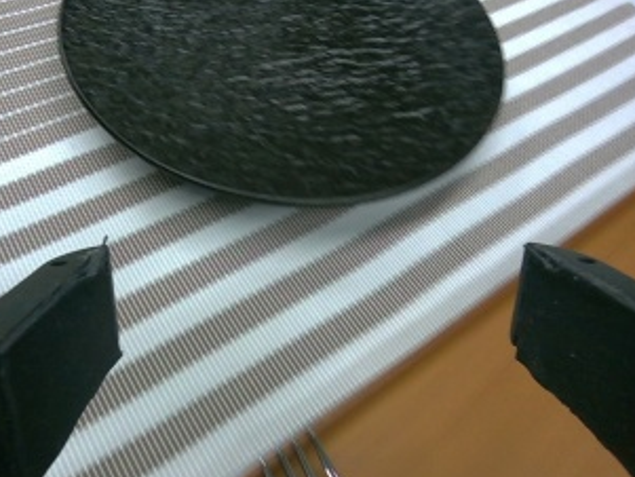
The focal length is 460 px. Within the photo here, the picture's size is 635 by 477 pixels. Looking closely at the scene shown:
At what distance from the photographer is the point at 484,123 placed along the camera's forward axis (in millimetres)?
209

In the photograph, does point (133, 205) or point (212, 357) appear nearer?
point (212, 357)

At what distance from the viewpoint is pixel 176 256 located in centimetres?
17.4

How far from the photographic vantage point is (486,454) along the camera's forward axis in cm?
15.9

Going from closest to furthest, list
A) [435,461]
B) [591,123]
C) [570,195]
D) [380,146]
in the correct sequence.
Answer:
[435,461], [380,146], [570,195], [591,123]

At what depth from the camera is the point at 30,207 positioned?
0.172 m

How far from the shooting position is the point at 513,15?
0.968 feet

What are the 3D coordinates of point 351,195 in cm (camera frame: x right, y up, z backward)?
(1.3, 1.7, -18.1)

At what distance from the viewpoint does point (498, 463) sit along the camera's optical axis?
159 millimetres

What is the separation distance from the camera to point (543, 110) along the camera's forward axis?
0.838 ft

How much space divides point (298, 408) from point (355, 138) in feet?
0.378

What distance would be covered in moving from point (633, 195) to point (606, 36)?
0.134 metres

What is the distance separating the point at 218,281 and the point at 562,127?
0.651ft

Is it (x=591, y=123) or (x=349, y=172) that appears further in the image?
(x=591, y=123)

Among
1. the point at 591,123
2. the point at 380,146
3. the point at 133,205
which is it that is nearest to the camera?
the point at 133,205

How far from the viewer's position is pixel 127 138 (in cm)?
16.9

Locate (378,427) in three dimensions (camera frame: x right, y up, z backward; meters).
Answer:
(0.020, -0.063, -0.156)

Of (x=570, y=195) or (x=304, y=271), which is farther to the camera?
(x=570, y=195)

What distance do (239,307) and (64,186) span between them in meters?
0.089

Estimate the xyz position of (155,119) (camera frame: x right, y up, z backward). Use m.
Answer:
(-0.066, 0.049, -0.181)

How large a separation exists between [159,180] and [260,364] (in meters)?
0.088

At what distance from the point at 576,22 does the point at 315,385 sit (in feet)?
0.951

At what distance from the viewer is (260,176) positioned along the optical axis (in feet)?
0.585
